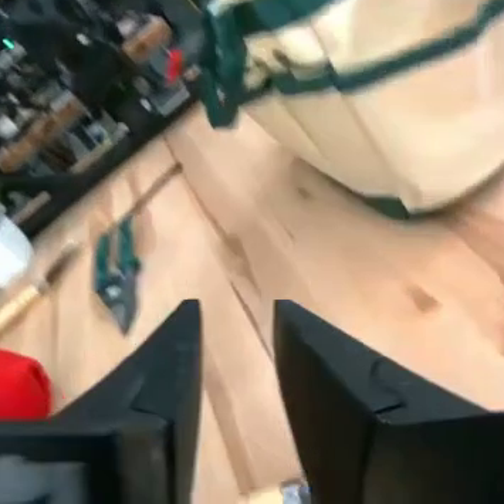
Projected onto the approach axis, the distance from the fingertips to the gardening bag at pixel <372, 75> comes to 0.11 m.
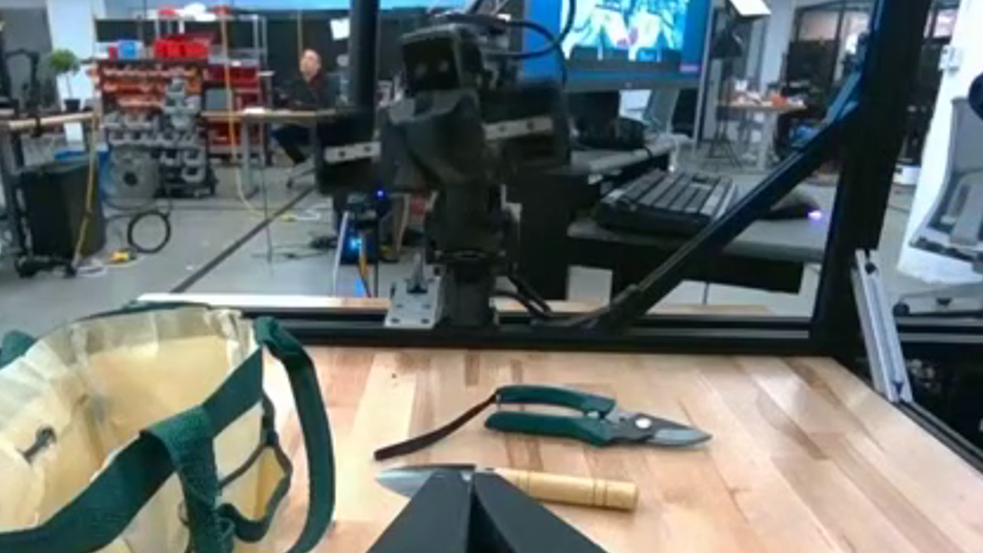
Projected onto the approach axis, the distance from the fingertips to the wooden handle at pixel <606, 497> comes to 0.34 m.
